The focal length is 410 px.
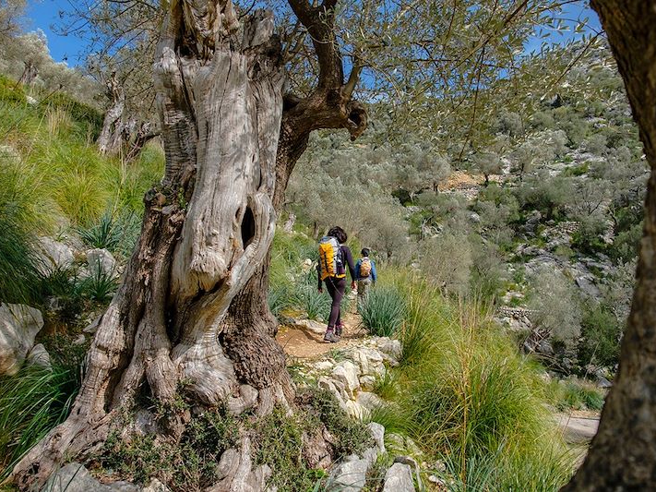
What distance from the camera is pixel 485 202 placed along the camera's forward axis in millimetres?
37442

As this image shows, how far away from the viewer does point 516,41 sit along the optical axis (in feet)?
9.77

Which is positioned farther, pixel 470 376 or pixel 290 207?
pixel 290 207

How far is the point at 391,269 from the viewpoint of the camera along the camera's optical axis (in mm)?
10355

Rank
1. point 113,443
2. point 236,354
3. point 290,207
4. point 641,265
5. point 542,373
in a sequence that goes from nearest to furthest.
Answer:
point 641,265 → point 113,443 → point 236,354 → point 542,373 → point 290,207

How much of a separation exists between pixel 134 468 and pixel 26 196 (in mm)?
3056

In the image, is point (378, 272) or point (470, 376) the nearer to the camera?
point (470, 376)

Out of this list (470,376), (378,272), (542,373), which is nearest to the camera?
(470,376)

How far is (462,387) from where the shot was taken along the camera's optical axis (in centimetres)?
394

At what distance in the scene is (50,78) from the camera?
23754 mm

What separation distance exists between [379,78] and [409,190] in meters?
33.5

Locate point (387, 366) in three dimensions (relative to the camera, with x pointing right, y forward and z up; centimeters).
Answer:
(83, 558, -165)

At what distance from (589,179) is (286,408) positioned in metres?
45.2

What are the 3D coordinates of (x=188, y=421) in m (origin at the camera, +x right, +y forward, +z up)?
(-0.91, 2.67, -1.15)

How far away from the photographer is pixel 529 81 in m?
3.63

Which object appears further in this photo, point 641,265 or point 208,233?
point 208,233

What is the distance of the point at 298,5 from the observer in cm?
384

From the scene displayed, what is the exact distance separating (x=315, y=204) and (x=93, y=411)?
1479 cm

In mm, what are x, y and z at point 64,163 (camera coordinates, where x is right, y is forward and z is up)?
(-3893, 6038, 1212)

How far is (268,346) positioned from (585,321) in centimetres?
2630

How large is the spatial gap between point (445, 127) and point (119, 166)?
596 centimetres

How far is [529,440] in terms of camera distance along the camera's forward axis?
4.00 metres

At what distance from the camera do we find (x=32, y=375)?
2.96 metres
